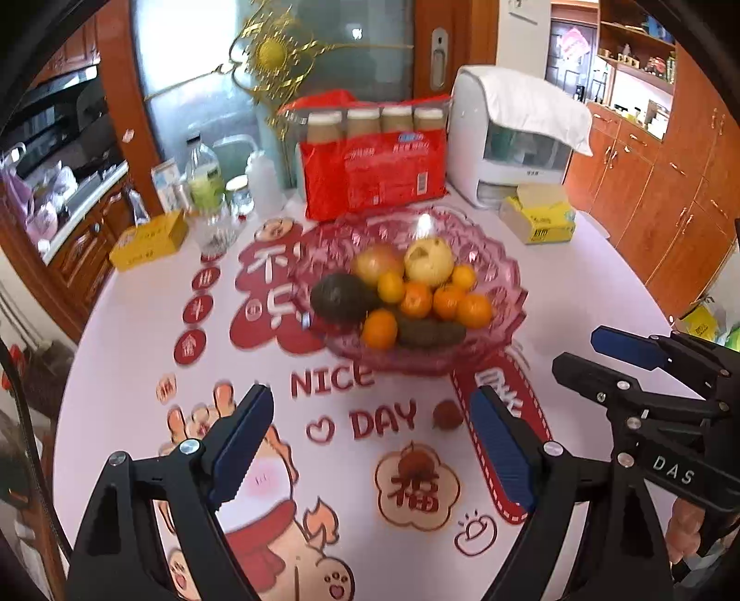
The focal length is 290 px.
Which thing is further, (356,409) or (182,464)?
(356,409)

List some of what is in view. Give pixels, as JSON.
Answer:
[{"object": "pink glass bowl", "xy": [504, 273]}]

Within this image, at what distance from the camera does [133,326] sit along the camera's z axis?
0.352 meters

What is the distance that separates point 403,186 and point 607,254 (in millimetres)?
477

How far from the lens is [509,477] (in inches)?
2.77

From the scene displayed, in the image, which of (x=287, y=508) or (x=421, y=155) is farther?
(x=421, y=155)

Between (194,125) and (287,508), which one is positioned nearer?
(287,508)

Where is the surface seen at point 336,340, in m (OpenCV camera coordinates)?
(-0.029, 0.024, 0.263)

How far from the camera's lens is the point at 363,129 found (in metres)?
0.398

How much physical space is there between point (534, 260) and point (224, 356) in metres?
0.503

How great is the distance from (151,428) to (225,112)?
0.611 m

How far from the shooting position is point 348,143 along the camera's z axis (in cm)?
39.1

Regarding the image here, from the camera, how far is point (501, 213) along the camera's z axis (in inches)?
19.76

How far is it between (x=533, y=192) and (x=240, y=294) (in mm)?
539

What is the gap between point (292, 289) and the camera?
0.969 ft

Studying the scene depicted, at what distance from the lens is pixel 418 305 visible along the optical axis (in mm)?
325

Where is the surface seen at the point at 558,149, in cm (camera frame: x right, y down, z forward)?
(39.6, -34.2, 42.0)

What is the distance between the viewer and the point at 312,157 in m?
0.396
